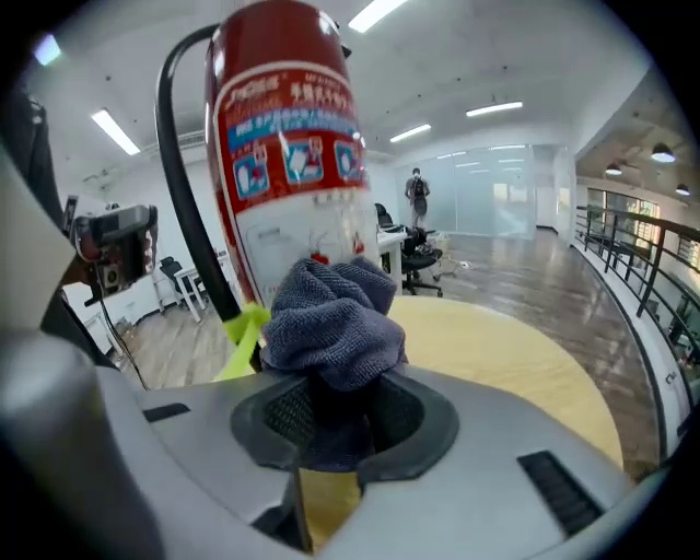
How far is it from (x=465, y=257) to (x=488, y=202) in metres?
2.48

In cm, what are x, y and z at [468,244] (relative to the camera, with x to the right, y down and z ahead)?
(279.1, -77.2, 327.2)

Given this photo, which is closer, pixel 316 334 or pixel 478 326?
pixel 316 334

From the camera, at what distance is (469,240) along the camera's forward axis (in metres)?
3.63

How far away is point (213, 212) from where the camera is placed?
2989 millimetres

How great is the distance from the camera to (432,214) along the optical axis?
15.730 ft

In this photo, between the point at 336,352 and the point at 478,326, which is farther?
the point at 478,326

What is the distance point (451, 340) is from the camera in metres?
0.26

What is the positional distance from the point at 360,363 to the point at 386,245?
88.9 cm

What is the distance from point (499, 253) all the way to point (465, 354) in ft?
11.60

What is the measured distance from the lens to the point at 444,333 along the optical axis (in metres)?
0.28

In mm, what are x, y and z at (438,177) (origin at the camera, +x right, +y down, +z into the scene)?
(2781, -3077, 4246)

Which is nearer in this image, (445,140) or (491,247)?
(491,247)

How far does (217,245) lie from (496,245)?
6294 mm

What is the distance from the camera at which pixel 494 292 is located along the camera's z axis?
147.0cm

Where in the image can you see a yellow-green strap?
(243,340)

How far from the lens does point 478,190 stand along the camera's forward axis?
3494 millimetres

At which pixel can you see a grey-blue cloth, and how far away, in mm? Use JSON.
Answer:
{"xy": [334, 318], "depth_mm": 85}

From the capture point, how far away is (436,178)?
428.1 cm
